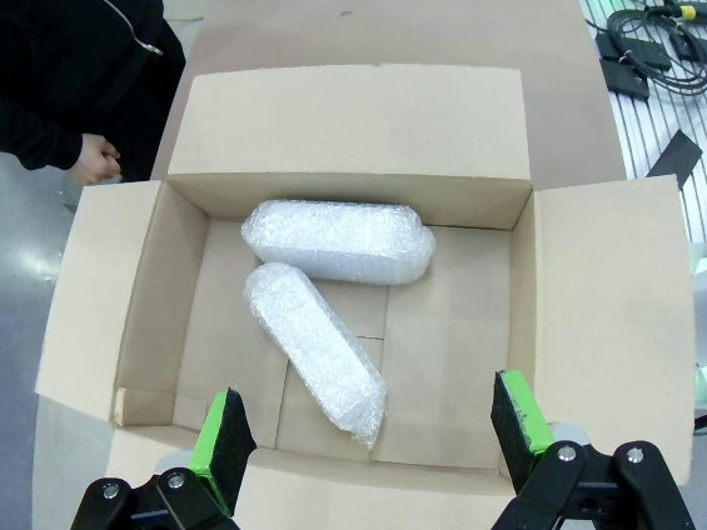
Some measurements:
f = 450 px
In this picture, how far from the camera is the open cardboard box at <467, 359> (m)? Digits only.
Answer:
0.422
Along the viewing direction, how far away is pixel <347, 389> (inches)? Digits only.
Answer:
14.1
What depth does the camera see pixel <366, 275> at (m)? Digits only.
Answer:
0.430
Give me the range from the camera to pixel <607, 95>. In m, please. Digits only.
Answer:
0.494
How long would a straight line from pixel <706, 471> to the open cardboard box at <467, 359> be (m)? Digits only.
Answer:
0.440
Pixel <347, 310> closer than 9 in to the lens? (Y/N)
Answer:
N
